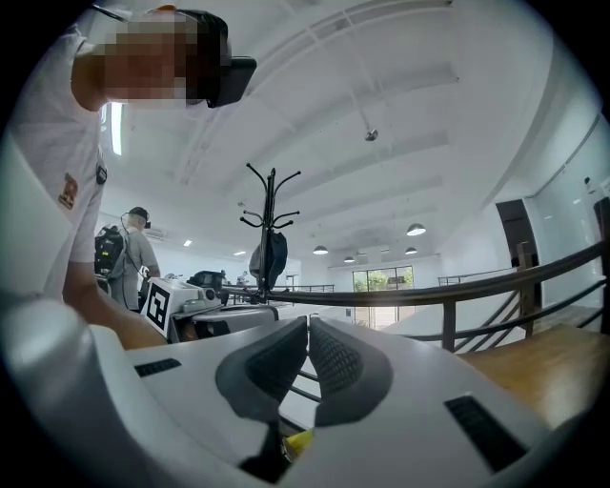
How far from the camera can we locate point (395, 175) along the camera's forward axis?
3587 millimetres

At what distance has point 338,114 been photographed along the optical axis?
2140 millimetres

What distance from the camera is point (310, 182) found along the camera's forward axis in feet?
13.932

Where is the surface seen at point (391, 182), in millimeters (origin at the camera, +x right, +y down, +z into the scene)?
(2675, -1972, 3855)

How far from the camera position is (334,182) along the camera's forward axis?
414.6cm

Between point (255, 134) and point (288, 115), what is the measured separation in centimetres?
81.9

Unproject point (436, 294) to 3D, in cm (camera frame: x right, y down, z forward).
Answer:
(60.7, 22.5, 51.1)

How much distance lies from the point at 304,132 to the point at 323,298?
3.192 m

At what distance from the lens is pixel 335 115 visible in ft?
7.114

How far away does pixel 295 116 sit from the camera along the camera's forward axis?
223.8cm

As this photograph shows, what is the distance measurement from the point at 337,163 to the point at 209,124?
10.152ft

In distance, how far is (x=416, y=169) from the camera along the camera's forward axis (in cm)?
318.6

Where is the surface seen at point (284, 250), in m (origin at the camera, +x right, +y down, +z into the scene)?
(-0.105, 0.021, 0.750)

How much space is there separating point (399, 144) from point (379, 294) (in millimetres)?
3785

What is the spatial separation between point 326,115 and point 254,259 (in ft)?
9.882

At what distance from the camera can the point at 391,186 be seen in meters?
4.011

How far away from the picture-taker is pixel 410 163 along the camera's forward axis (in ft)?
10.036
